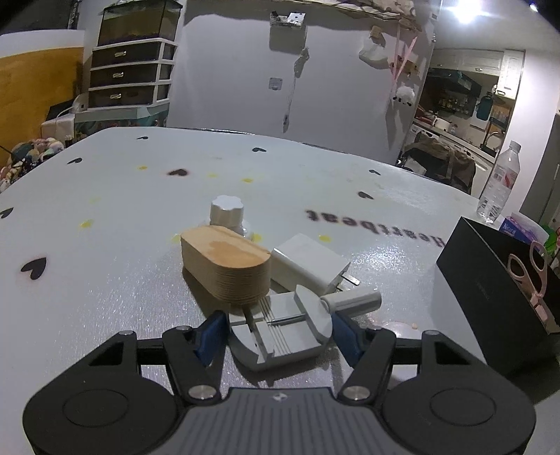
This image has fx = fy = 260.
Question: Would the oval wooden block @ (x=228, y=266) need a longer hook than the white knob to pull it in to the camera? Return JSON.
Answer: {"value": "no"}

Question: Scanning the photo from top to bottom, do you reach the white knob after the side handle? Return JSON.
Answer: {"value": "no"}

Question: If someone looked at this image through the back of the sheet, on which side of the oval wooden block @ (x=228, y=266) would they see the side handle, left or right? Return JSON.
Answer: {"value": "left"}

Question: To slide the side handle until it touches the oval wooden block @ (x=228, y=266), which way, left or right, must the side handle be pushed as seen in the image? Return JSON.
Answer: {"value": "left"}

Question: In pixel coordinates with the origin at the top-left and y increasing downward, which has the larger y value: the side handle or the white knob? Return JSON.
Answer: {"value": "the side handle"}

